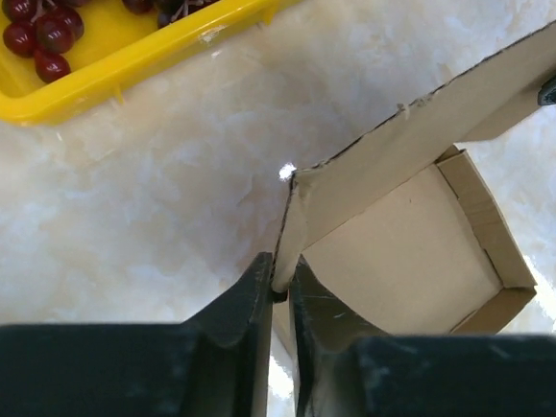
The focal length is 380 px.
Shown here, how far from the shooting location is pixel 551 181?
367 millimetres

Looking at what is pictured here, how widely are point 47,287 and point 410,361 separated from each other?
26.0cm

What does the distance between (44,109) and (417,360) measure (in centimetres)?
21.5

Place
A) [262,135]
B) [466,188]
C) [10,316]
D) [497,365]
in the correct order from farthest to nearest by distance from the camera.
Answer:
1. [466,188]
2. [262,135]
3. [10,316]
4. [497,365]

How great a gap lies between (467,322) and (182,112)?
0.950 ft

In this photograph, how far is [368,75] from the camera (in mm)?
319

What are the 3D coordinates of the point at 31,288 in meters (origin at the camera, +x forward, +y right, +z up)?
(0.233, -0.155, -0.050)

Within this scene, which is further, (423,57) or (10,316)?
(423,57)

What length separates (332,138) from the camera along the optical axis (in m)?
0.303

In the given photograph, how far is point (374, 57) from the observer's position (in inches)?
12.72

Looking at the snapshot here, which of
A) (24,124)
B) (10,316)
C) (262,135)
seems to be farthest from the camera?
(262,135)

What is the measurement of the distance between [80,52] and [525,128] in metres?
0.393

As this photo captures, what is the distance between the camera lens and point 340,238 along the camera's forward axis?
296 millimetres

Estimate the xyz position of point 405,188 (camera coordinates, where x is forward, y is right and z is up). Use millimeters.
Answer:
(318, 108, 17)

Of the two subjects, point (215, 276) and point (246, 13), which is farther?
point (215, 276)

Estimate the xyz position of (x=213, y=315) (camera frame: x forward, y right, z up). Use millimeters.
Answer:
(84, -14, -24)

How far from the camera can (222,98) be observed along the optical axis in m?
0.281

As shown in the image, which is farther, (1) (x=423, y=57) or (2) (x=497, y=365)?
(1) (x=423, y=57)

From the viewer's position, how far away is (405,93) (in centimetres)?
32.9

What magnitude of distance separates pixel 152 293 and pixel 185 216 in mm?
58

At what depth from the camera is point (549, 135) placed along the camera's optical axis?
37.3 centimetres

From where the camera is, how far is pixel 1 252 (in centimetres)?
23.1

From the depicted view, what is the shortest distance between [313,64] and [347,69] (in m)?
0.030
